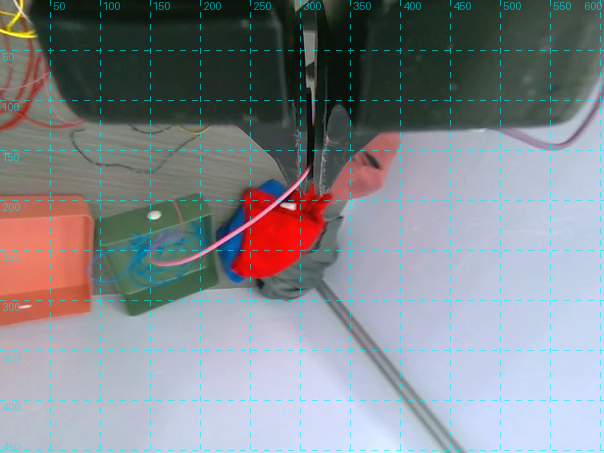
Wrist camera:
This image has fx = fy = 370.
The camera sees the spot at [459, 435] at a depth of seventy-four centimetres.
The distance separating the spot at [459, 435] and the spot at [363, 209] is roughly fifty-five centimetres.
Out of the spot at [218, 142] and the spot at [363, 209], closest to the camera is the spot at [218, 142].
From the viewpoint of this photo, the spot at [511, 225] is seventy centimetres away.
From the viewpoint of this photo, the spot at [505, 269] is seventy-one centimetres away.
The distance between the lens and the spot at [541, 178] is sixty-seven centimetres.
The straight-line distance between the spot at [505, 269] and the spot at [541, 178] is eighteen centimetres.
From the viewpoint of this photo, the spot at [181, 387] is sixty-one centimetres away.
